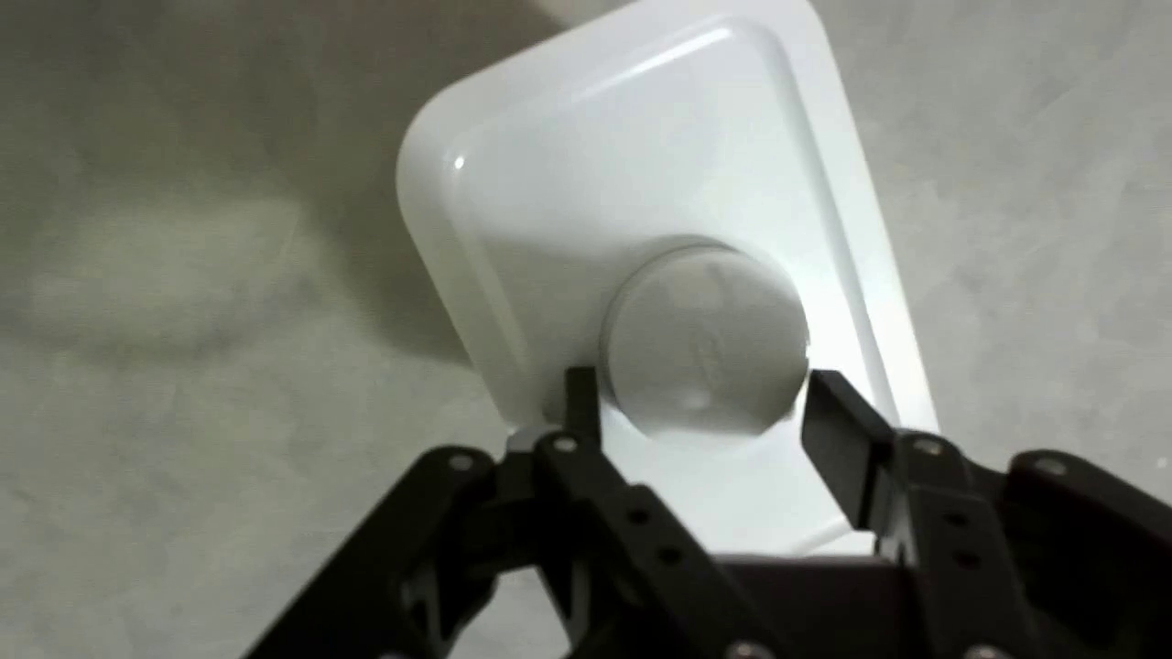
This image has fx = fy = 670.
true width of the round white button:
1.9 inches.
the round white button depth:
6.3 inches.
the white lid camera distance:
6.2 inches.
line length the round white button at x=707, y=340 to the white lid at x=642, y=165:
1.7 inches.
